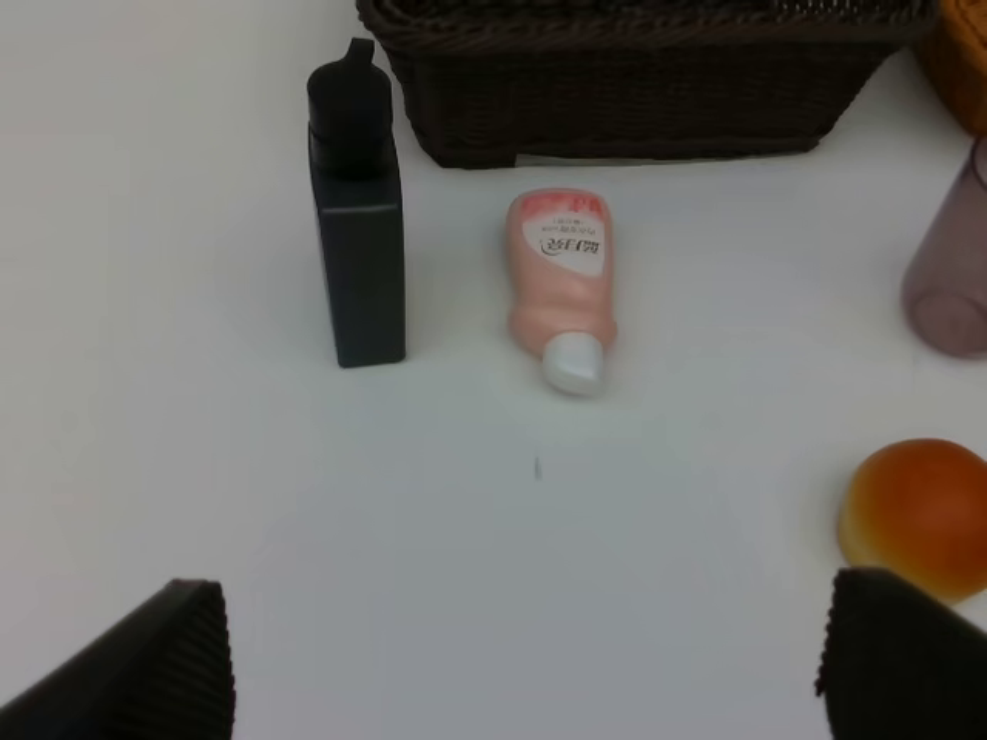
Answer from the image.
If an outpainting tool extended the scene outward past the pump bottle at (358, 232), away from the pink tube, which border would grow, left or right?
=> left
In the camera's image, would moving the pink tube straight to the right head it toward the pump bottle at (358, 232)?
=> no
